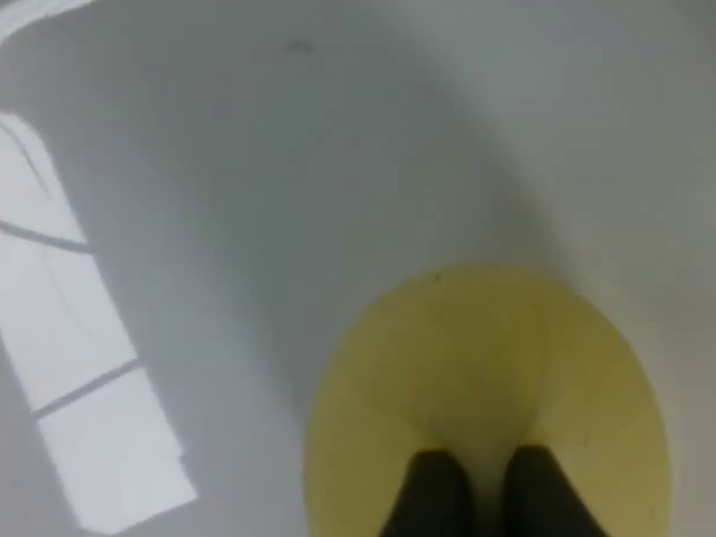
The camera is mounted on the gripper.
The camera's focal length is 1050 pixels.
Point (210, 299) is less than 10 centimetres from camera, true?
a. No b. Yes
a
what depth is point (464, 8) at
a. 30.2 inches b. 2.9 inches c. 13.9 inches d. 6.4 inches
d
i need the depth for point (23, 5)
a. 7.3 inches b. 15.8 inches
a
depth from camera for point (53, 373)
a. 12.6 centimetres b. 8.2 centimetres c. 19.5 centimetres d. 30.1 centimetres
c
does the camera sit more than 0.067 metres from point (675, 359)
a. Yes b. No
a
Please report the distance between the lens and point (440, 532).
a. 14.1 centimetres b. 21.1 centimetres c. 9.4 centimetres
c
